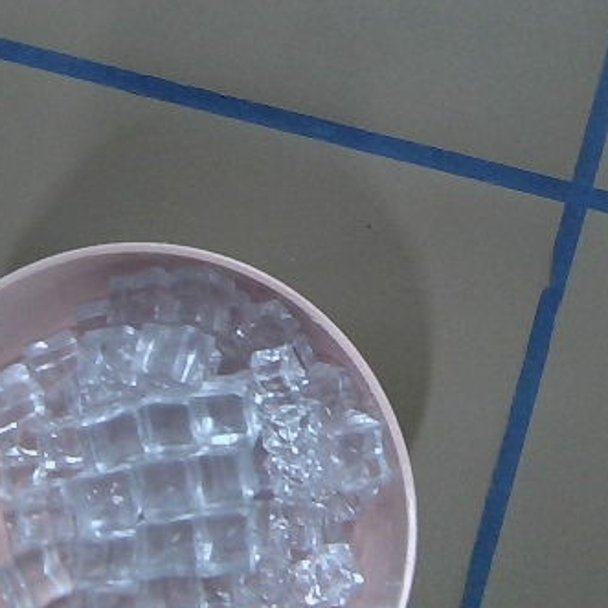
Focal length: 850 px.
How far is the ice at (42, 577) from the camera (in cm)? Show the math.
Real size ≈ 3.0 cm
Endpoints: (0, 593), (67, 569)
Apparent size = √((67 - 0)² + (593 - 569)²) = 71 px
Depth = focal length · real size / apparent size = 850 · 3.0 / 71 = 35.9 cm
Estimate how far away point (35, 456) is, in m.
0.356
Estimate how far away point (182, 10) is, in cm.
40.4
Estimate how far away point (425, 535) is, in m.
0.394
